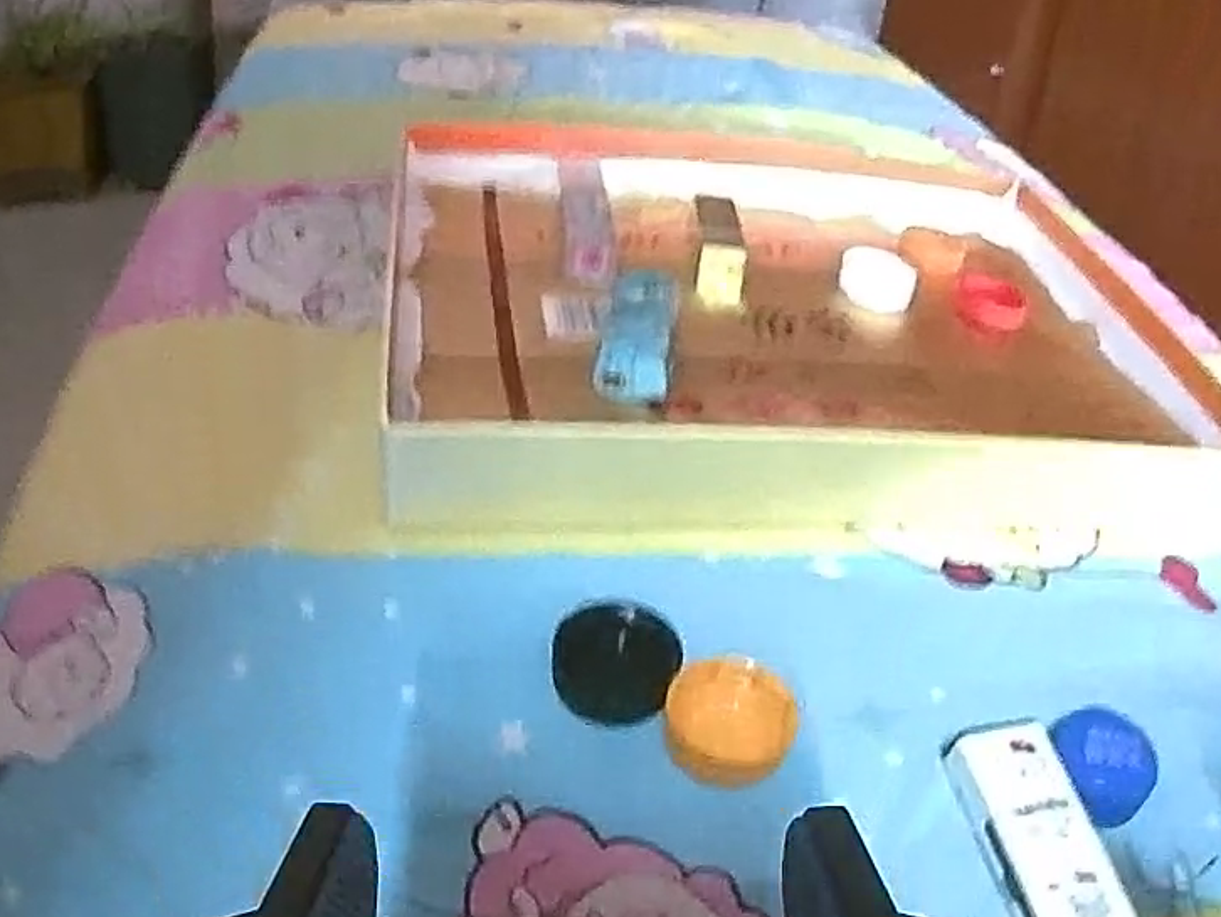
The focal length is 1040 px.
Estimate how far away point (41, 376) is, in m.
1.24
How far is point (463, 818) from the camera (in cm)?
21.4
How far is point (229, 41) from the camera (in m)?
1.49
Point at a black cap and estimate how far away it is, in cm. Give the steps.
Pixel: (609, 657)
Opposite edges: (552, 664), (681, 664)
Apparent span = 681 - 552 = 129 px
Physical span ≈ 3.0 cm
Depth = focal length * physical span / apparent span = 1040 * 3.0 / 129 = 24.2 cm
